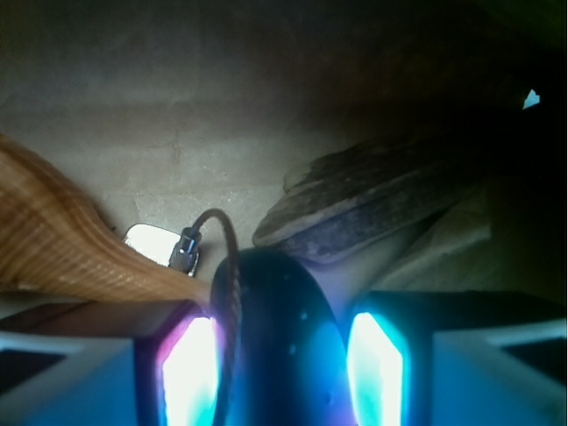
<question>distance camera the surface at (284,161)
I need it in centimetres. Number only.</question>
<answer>7</answer>
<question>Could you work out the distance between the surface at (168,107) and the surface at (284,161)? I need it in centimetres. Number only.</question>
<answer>3</answer>
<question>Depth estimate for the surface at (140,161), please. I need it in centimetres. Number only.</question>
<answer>7</answer>
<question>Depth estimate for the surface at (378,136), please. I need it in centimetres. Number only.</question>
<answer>7</answer>
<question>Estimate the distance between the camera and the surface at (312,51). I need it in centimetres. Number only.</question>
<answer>6</answer>
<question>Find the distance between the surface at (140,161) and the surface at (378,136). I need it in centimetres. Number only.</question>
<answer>6</answer>
